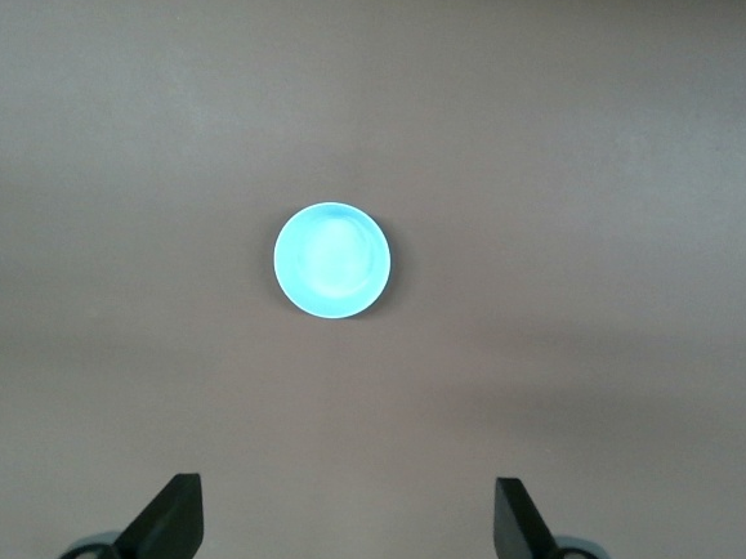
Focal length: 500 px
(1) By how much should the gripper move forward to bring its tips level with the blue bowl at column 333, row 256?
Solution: Approx. 0.40 meters.
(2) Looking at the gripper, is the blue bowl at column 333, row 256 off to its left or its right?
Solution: Left.
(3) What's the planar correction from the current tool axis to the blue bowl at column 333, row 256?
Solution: Left 0.04 meters / up 0.07 meters.
